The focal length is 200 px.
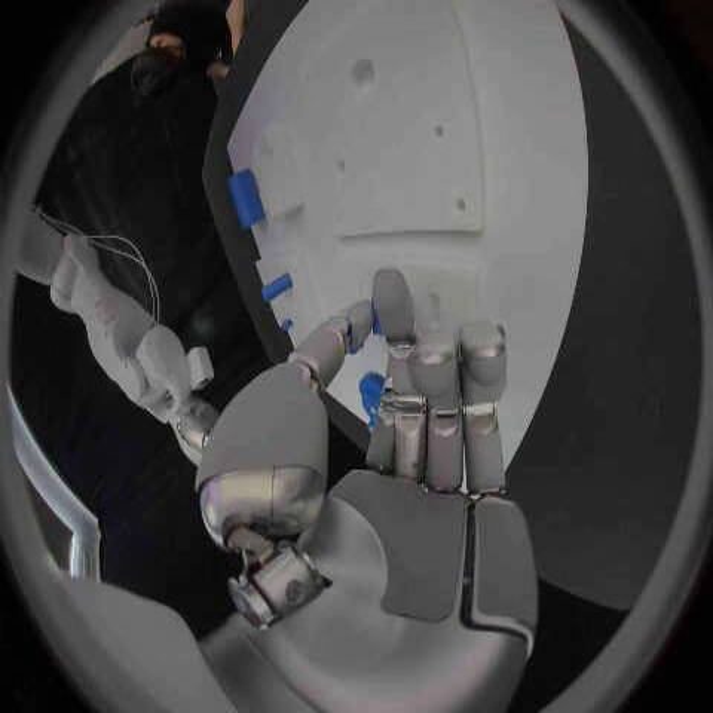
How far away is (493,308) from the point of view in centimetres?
10.1

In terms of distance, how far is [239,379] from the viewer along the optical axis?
1217 mm

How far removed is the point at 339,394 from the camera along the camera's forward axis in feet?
1.138

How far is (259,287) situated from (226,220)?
0.563 ft

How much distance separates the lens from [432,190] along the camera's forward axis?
87 millimetres

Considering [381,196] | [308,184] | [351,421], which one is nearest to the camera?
[381,196]

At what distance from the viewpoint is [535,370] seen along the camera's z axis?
3.79 inches

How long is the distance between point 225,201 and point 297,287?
327 mm

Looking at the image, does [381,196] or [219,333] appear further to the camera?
[219,333]

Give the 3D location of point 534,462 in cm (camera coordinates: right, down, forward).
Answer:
(15.1, 7.3, 12.8)

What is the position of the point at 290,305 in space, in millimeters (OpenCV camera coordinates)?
(-99, -59, 276)

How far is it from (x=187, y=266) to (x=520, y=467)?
127.8cm

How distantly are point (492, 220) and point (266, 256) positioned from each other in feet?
1.000

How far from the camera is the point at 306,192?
15.7 centimetres

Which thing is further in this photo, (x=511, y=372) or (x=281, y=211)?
(x=281, y=211)

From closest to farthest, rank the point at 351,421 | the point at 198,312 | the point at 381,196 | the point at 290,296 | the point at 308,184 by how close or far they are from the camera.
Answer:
the point at 381,196 < the point at 308,184 < the point at 290,296 < the point at 351,421 < the point at 198,312

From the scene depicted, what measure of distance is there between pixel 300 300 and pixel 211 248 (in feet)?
3.147

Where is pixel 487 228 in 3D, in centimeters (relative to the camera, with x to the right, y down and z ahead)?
(6.5, -5.2, 8.3)

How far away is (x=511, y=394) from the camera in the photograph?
0.380 ft

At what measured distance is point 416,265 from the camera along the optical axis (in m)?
0.116

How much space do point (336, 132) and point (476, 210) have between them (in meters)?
0.100

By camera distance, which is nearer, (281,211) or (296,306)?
(281,211)

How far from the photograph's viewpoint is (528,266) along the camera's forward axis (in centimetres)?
7.7
